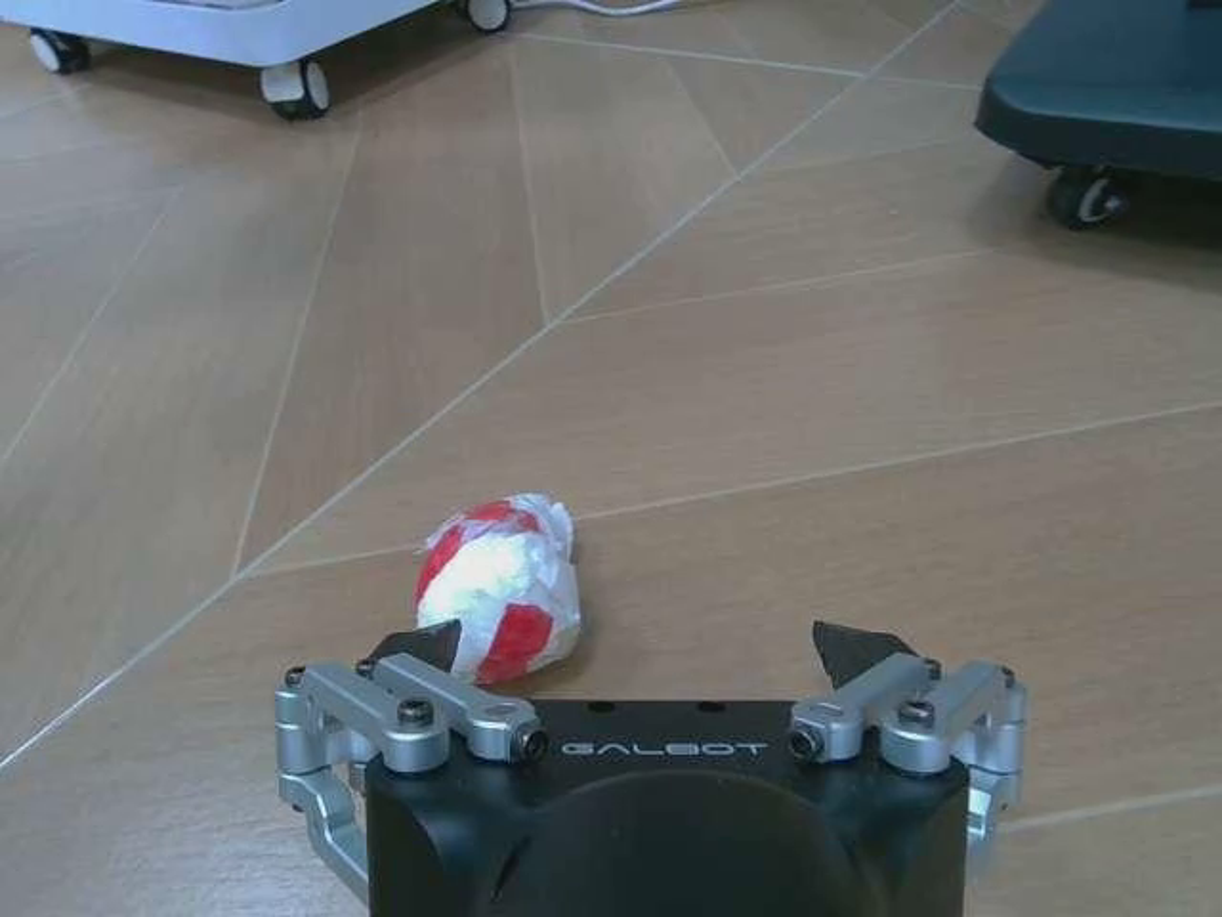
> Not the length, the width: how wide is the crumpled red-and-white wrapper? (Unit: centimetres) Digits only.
5.3
